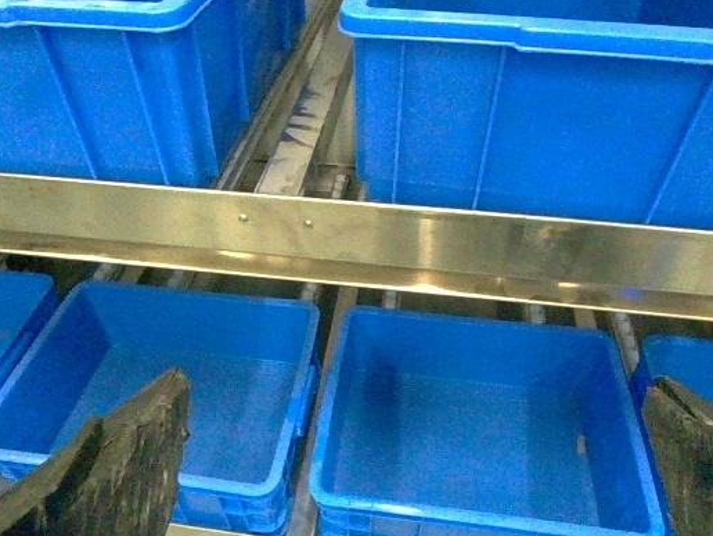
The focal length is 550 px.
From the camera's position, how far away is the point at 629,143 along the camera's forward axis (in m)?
0.39

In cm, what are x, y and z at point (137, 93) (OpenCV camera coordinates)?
(-16.7, -13.3, 41.9)

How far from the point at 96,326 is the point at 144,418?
92.3 cm

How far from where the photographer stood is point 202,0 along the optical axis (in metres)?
0.41

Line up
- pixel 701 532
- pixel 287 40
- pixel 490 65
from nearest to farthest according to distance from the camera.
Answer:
pixel 701 532 < pixel 490 65 < pixel 287 40

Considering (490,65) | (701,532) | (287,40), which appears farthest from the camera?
(287,40)

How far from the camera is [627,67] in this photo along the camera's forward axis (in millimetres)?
356

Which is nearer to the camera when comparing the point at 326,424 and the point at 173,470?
the point at 173,470

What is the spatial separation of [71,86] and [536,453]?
77.4 cm

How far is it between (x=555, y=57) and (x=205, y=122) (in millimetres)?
279

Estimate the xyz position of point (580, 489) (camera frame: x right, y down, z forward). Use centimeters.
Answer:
(32.7, 32.4, 80.0)

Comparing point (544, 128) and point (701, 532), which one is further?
point (544, 128)

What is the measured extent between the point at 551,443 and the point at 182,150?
0.70m

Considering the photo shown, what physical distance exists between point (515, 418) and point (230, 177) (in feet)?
2.00

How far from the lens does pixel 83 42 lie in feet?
1.31

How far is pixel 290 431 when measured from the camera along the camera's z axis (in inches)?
29.13

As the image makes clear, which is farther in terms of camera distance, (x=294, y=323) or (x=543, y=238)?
(x=294, y=323)

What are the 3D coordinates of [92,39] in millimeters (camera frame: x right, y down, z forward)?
(-191, -165, 396)

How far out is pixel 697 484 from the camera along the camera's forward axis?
8.6 centimetres

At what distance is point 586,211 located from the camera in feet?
1.43

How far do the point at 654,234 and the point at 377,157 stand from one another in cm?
20.6

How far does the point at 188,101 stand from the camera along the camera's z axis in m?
0.43

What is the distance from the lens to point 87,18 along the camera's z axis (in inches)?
14.72
